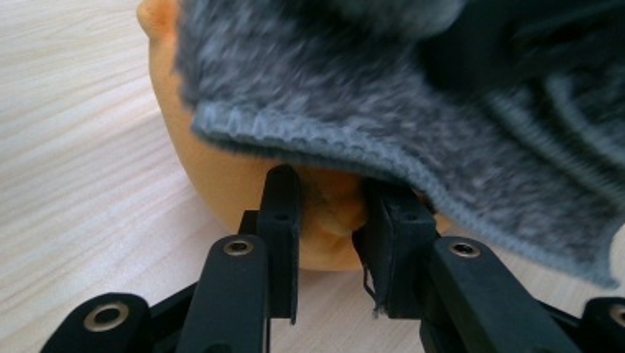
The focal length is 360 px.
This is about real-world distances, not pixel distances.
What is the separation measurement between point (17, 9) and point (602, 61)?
1.076ft

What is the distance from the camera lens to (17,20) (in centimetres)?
23.4

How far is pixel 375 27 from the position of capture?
7.5 cm

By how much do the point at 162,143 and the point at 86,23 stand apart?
0.423ft

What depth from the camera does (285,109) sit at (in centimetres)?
8.0

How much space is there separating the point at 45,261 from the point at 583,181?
195 mm

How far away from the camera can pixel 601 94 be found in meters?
0.084

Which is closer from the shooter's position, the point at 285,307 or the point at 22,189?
the point at 285,307

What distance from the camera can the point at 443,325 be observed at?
0.229ft

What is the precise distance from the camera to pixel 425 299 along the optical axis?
76mm

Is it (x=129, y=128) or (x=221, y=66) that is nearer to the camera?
(x=221, y=66)

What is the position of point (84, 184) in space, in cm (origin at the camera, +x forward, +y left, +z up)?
(17.1, 11.2, -0.4)

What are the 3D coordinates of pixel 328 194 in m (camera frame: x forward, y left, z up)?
(0.094, -0.004, -0.005)

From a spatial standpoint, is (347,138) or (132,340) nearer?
(132,340)

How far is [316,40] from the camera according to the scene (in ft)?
0.250

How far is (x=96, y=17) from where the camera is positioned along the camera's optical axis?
253mm

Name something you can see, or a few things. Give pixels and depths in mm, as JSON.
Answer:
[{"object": "orange toy", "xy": [222, 163], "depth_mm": 108}]

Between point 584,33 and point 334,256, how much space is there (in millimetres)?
79
